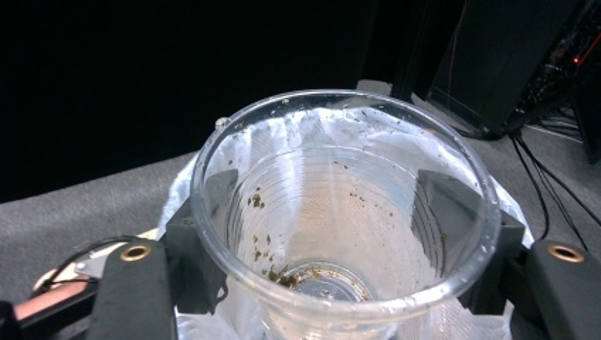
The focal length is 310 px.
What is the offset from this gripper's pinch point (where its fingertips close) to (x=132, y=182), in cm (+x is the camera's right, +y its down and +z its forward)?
(-73.2, 4.7, 121.3)

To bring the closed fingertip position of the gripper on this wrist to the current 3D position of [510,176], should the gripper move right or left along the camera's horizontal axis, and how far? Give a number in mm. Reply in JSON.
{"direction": "right", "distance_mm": 993}

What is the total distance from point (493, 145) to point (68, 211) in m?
1.989

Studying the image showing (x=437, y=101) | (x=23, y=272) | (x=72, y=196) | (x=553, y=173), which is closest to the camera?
(x=23, y=272)

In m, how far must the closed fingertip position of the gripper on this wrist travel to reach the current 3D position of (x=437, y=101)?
1.812

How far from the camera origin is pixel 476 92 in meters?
1.546

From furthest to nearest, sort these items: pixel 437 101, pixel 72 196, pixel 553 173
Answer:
pixel 437 101
pixel 553 173
pixel 72 196

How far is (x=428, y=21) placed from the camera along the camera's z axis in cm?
143.3

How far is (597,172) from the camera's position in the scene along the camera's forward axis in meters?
1.471

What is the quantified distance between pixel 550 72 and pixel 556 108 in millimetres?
295

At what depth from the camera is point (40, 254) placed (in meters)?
1.092

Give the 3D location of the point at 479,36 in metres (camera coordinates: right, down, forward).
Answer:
(0.835, -0.621, 1.421)

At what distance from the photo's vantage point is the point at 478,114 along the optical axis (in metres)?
1.590

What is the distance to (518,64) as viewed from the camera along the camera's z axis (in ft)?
4.500

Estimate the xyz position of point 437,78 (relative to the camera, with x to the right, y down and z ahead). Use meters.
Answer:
(0.743, -0.494, 1.661)

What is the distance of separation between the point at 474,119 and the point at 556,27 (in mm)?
505

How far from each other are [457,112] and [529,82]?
33.9 centimetres

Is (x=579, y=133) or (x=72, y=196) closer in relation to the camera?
(x=72, y=196)

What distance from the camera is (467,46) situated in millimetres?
1482

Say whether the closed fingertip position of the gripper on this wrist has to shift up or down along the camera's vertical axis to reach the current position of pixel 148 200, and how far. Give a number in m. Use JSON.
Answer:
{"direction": "down", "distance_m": 0.120}

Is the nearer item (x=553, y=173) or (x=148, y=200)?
(x=148, y=200)

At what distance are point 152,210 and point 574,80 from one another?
85.50 inches

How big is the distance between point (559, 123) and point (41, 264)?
250.1 centimetres

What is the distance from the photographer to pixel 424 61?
63.19 inches

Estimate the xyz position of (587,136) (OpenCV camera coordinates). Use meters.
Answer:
(1.363, -0.157, 1.452)

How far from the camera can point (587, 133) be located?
1.460 meters
